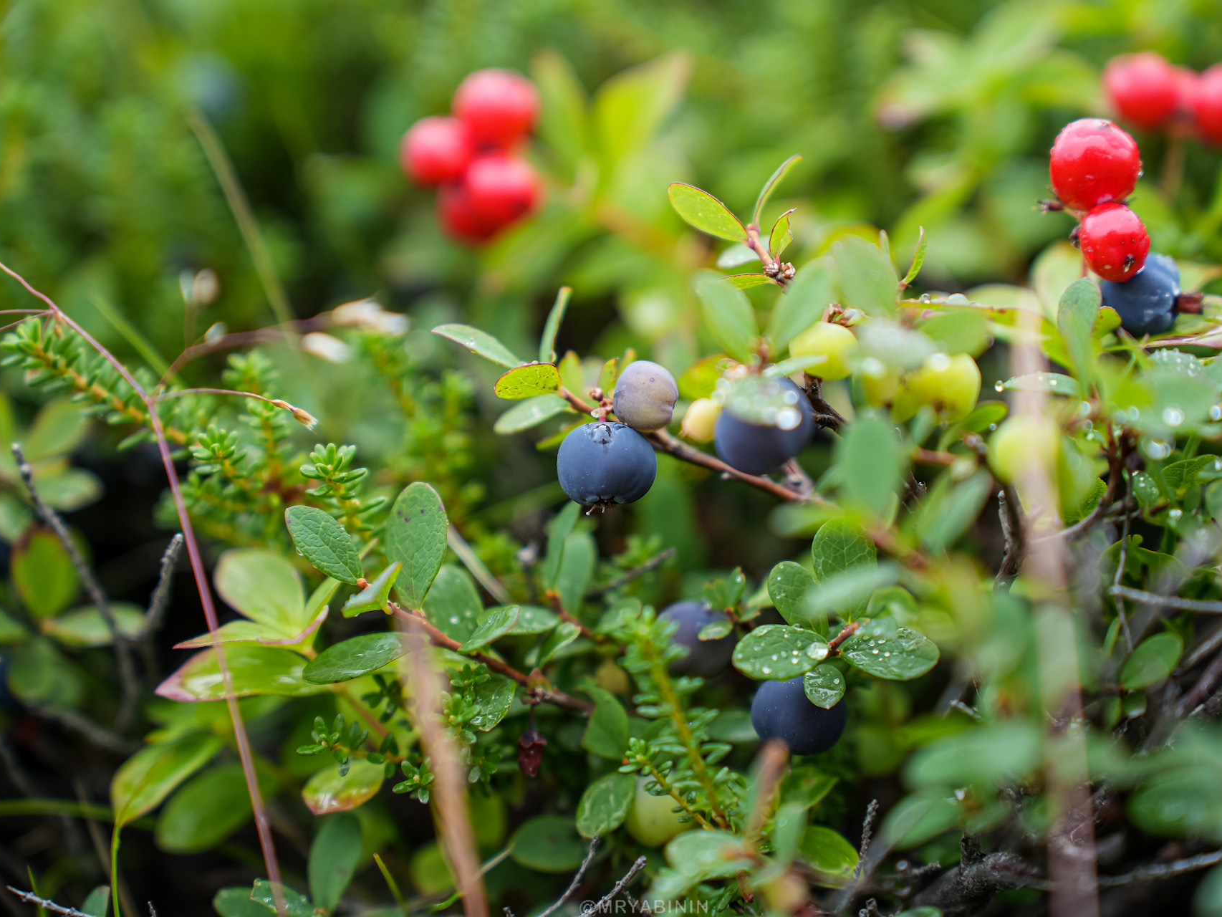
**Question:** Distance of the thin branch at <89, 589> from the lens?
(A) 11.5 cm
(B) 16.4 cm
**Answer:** A

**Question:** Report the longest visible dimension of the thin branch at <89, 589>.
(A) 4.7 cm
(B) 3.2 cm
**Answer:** B

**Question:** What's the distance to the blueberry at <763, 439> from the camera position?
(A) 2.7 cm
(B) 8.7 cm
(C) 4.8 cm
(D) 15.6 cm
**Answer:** B

